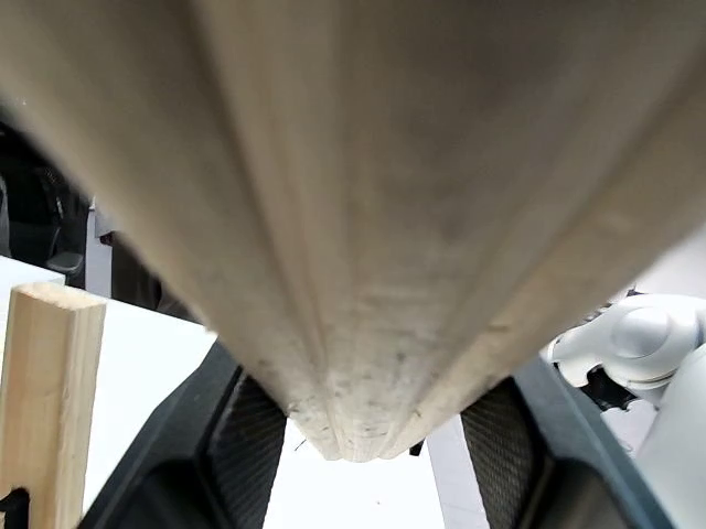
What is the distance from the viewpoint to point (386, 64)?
27mm

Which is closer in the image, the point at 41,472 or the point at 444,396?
the point at 444,396

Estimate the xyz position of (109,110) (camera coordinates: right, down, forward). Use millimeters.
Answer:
(-23, -16, 30)

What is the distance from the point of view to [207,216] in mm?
36

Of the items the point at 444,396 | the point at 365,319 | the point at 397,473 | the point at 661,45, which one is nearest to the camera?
the point at 661,45

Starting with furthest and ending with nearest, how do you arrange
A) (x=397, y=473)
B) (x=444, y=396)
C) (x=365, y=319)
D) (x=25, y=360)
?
1. (x=397, y=473)
2. (x=25, y=360)
3. (x=444, y=396)
4. (x=365, y=319)

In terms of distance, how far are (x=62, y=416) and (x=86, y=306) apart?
2.02 inches

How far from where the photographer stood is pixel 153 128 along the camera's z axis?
0.03 metres

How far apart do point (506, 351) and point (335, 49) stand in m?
0.05

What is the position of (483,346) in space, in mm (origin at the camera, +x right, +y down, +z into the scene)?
(19, 10, 53)

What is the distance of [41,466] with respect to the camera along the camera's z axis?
0.504ft

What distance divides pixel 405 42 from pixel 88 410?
0.709ft

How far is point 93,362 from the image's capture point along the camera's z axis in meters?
0.17

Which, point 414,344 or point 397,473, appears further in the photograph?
point 397,473

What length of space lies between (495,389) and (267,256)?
0.05m

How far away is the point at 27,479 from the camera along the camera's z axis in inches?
6.05

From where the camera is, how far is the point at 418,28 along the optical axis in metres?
0.03

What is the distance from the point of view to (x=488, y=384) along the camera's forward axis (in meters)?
0.07

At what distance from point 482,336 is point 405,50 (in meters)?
0.04

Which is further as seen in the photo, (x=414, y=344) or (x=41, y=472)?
(x=41, y=472)

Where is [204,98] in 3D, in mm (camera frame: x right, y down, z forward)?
(-14, -16, 29)

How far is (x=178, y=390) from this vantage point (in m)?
0.06
